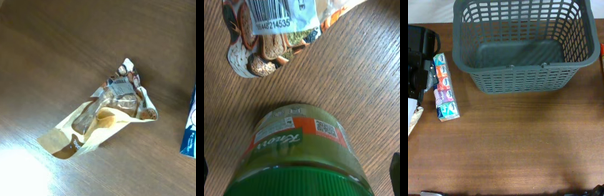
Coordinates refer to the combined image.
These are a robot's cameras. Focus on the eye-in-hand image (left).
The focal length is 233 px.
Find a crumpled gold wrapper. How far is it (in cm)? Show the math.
Pixel: (106, 111)
Opposite edges: (64, 159), (143, 86)
Size in the image = √((143 − 64)² + (159 − 86)²) = 108 px
Physical size ≈ 17.7 cm
Depth = focal length × physical size / size in the image = 233 × 17.7 / 108 = 38.2 cm
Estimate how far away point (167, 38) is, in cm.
42.7
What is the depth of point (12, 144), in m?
0.490
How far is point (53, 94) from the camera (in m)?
0.481
